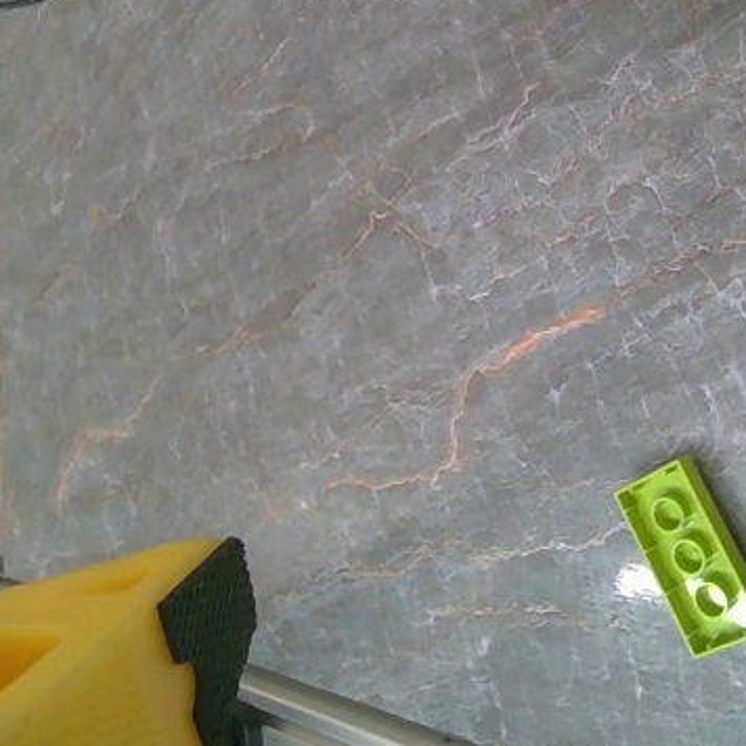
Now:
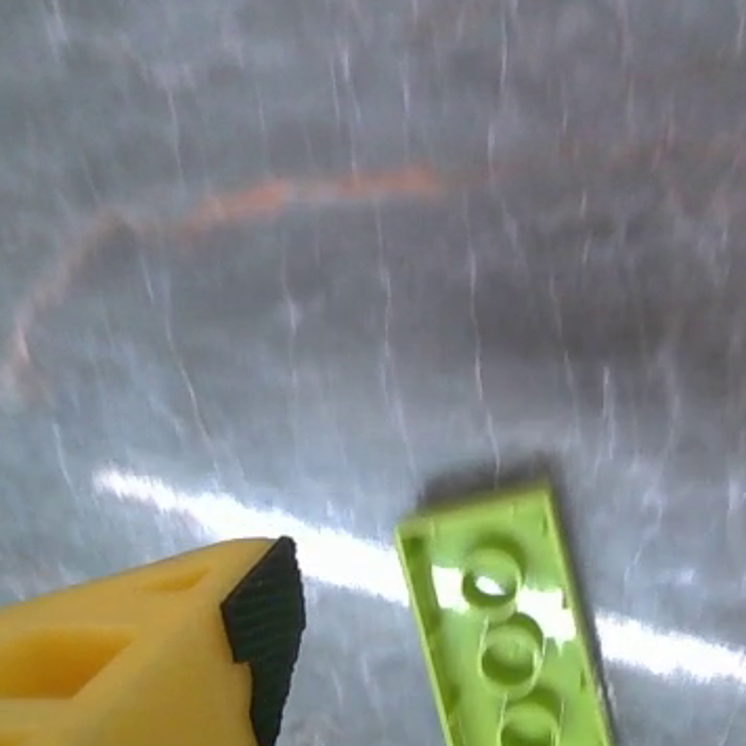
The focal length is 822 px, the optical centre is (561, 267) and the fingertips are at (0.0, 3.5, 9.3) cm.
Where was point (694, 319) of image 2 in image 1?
[742, 345]
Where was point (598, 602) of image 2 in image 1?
[736, 519]
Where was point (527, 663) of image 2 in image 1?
[699, 559]
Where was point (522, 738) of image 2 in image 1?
[709, 602]
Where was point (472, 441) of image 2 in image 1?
[652, 441]
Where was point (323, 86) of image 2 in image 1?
[538, 278]
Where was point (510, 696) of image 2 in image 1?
[695, 579]
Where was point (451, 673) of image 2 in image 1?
[669, 572]
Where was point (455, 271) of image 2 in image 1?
[619, 353]
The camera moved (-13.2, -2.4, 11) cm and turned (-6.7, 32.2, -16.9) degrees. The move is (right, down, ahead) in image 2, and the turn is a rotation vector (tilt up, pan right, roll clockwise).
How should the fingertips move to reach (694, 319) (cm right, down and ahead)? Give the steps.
In image 1: (742, 345)
Lens distortion: small
With the camera's turn undone = (742, 345) rotated by (6.7, -32.2, 16.9) degrees = (255, 228)
Disparity in x = 255 − 694 = -439 px
Pixels from centre = 255 − 561 = -306 px
Depth = (focal length × move right − pixels from centre × move ahead) ÷ disparity = (822 × (-13.2) − (-306) × 11) ÷ (-439) = (-10850.4 − (-3366)) ÷ (-439) = -7484.4 ÷ (-439) = 17.0 cm
Right of the camera = (x − centre x) × depth ÷ focal length = (694 − 561) × 17.0 ÷ 822 = 2.8 cm
Down from the camera = (y − centre y) × depth ÷ focal length = (319 − 267) × 17.0 ÷ 822 = 1.1 cm
From the fingertips = (right, down, depth) − fingertips = (2.8, 1.1, 17.0) − (0.0, 3.5, 9.3) = (2.8, -2.4, 7.7) cm
If I closed now, would that point be between the fingertips? no
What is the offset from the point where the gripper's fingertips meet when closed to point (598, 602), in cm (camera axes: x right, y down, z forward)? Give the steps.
In image 1: (736, 519)
Lens distortion: small
With the camera's turn undone = (736, 519) rotated by (6.7, -32.2, 16.9) degrees = (195, 399)
Disparity in x = 195 − 598 = -403 px
Pixels from centre = 195 − 561 = -366 px
Depth = (focal length × move right − pixels from centre × move ahead) ÷ disparity = (822 × (-13.2) − (-366) × 11) ÷ (-403) = (-10850.4 − (-4026)) ÷ (-403) = -6824.4 ÷ (-403) = 16.9 cm
Right of the camera = (x − centre x) × depth ÷ focal length = (598 − 561) × 16.9 ÷ 822 = 0.8 cm
Down from the camera = (y − centre y) × depth ÷ focal length = (602 − 267) × 16.9 ÷ 822 = 6.9 cm
From the fingertips = (right, down, depth) − fingertips = (0.8, 6.9, 16.9) − (0.0, 3.5, 9.3) = (0.8, 3.4, 7.6) cm
If I closed now, would that point be between the fingertips? no
